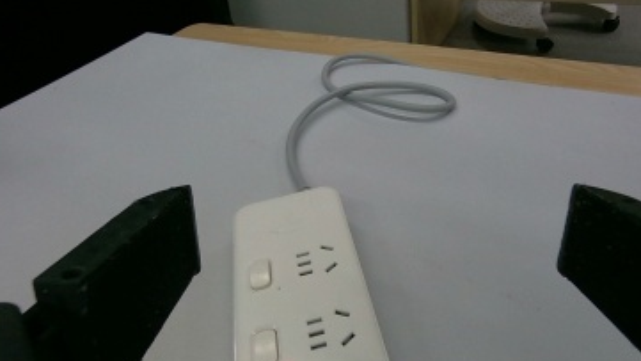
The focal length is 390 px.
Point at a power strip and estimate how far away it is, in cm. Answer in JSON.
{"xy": [309, 342], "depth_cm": 18.1}
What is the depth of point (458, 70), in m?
0.435
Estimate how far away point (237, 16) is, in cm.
166.0
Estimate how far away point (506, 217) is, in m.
0.255
